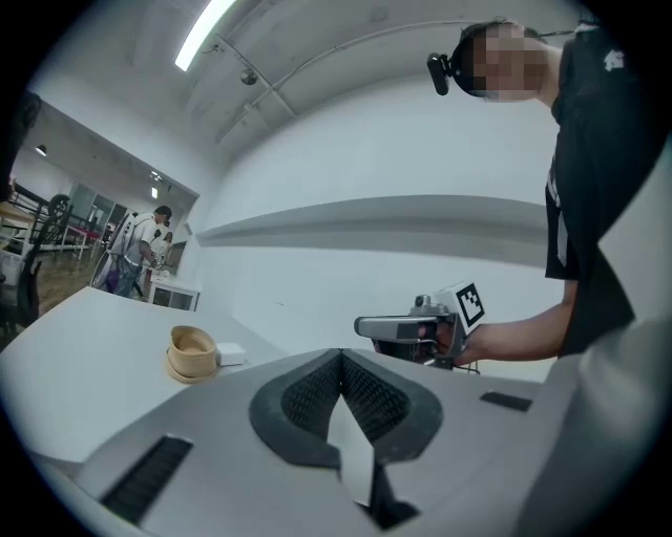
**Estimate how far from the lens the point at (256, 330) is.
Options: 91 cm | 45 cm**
91 cm

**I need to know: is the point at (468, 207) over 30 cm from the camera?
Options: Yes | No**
Yes

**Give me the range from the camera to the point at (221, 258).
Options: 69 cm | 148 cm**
148 cm

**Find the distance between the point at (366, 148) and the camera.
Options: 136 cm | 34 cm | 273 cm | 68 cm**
68 cm

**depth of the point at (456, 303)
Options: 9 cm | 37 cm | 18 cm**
18 cm

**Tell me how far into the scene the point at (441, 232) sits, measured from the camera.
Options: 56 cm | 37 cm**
56 cm

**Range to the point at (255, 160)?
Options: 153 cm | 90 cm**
153 cm

